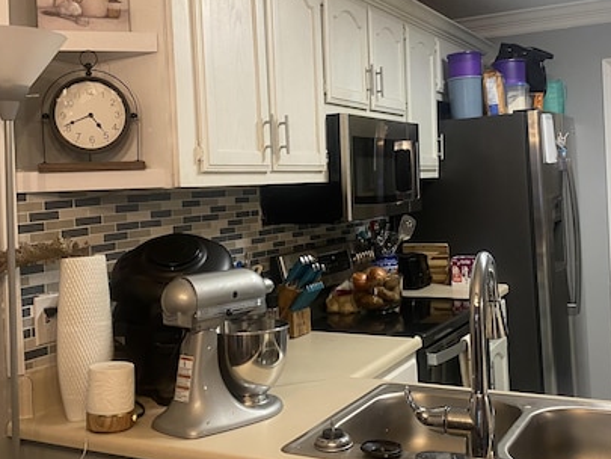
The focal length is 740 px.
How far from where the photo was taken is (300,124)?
2273 millimetres

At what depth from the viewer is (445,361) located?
8.48 feet

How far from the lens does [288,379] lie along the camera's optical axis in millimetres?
1983

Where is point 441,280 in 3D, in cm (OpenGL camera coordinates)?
(63, -23, -342)

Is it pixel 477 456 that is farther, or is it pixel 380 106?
pixel 380 106

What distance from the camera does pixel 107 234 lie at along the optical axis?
6.54 feet

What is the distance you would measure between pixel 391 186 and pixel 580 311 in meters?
1.74

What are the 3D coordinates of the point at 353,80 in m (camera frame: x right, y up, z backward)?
(0.17, 0.53, -2.62)

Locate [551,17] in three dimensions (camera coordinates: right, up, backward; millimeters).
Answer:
(1332, 1147, -3901)

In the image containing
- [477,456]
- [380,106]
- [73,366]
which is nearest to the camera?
[477,456]

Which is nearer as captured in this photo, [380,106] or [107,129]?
[107,129]

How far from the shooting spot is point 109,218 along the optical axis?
1.99m

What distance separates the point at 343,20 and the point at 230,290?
1306mm

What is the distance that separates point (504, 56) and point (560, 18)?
0.44 meters

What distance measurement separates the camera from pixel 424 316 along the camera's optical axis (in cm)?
278

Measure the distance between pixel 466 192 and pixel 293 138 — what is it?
1409 millimetres

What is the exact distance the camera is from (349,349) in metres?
2.30

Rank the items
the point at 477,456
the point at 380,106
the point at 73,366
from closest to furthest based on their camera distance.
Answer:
the point at 477,456 < the point at 73,366 < the point at 380,106

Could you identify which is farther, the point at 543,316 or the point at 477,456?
the point at 543,316

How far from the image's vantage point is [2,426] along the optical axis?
5.51 ft

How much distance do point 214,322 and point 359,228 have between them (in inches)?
71.9

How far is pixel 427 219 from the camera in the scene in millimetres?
3518

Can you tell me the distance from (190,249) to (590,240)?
2825mm
